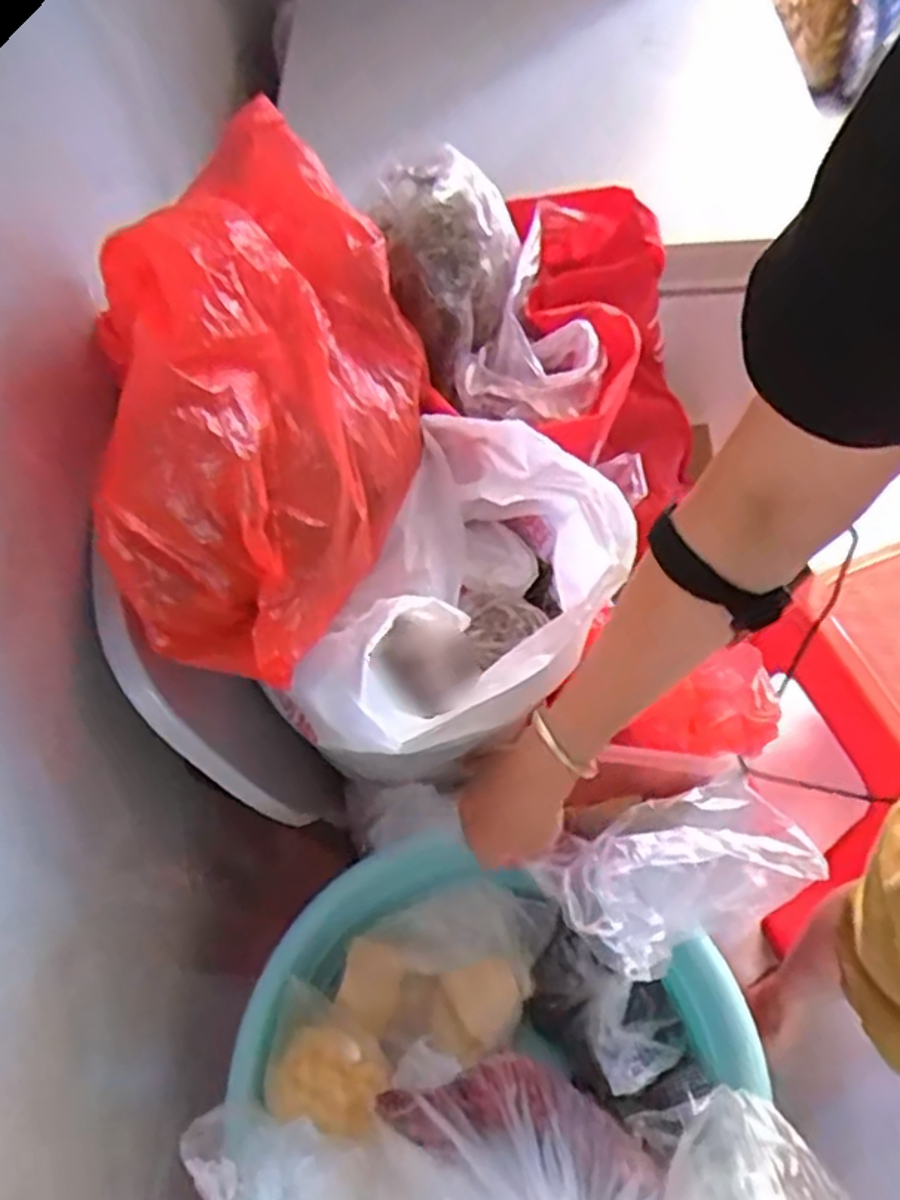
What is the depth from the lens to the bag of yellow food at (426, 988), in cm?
65.8
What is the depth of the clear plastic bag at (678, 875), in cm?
56.3
